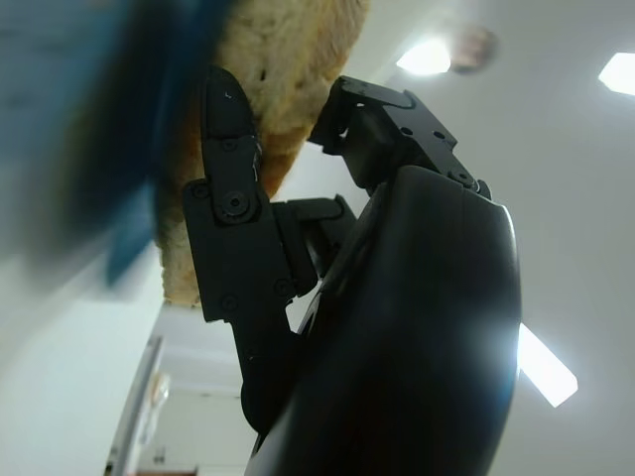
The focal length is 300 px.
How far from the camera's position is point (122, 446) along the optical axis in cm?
129.8

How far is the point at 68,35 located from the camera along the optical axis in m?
0.07

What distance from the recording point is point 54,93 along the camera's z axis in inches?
3.13

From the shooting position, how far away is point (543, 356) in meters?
1.81

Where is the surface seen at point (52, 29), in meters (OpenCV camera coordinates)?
(-0.062, -0.049, 0.069)

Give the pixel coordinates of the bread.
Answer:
(267,89)

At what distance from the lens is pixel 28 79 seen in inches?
2.74

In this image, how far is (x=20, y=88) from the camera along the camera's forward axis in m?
0.07

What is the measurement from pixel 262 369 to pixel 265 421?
12 millimetres

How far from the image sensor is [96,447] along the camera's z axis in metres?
0.38

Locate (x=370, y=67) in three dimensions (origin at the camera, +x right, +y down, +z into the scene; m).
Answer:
(0.056, -0.153, 0.274)

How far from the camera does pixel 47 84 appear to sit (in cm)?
7.6
